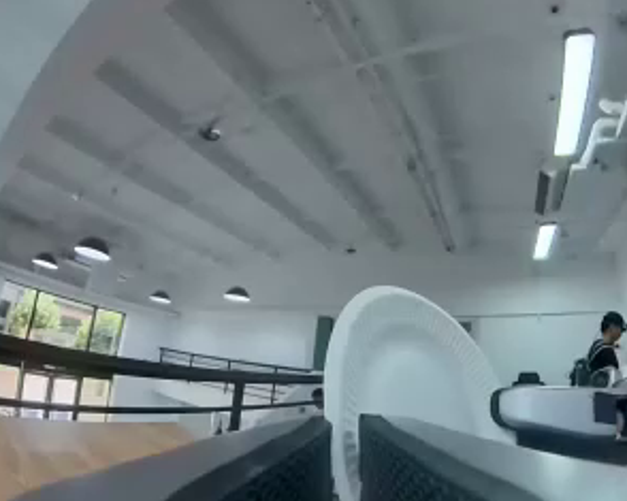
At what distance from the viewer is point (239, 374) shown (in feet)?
6.604

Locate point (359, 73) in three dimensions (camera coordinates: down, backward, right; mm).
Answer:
(-1489, -2505, 363)

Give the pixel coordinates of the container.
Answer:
[399, 369]

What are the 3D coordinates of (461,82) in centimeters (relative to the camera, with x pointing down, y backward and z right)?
(-152.5, -253.1, 129.8)

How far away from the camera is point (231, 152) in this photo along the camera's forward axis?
449.8 cm

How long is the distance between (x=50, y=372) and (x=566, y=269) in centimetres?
1175.9

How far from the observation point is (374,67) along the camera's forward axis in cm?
240.6

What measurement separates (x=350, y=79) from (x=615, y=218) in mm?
4095

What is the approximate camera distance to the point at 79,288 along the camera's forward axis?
6961mm

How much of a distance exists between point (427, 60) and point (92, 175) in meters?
5.413

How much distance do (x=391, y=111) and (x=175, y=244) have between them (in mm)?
5866

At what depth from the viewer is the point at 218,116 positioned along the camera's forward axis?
2834 mm

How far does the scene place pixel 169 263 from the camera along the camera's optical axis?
26.570 feet

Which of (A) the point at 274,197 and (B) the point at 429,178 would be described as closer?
(B) the point at 429,178

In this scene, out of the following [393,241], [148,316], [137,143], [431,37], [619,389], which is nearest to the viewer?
[619,389]

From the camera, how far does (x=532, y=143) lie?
2996mm

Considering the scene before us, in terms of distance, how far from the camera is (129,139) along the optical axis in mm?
4246

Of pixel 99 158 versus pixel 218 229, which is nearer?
pixel 99 158
